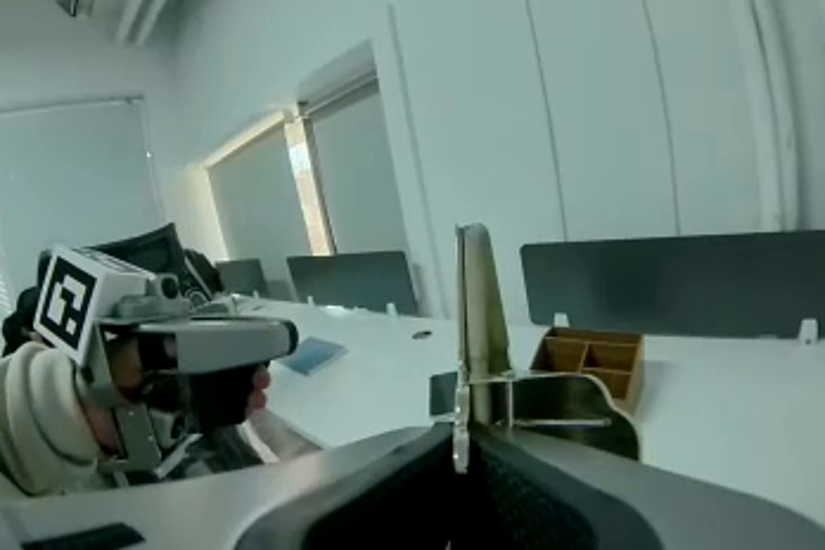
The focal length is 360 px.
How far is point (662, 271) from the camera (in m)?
0.752
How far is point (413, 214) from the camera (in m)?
1.234
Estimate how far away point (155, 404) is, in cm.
20.8
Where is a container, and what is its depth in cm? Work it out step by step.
Location: (596, 354)
Edge pixels: (537, 355), (640, 372)
Apparent size = √((640 - 537)² + (372 - 355)²) = 104 px
True size ≈ 20.1 cm
Distance from the camera = focal length × true size / apparent size = 360 × 20.1 / 104 = 69.6 cm
